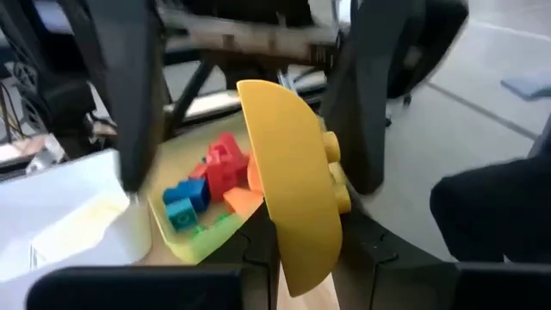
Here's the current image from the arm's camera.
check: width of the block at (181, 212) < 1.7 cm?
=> Nope
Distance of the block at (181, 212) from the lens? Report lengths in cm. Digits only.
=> 33.7
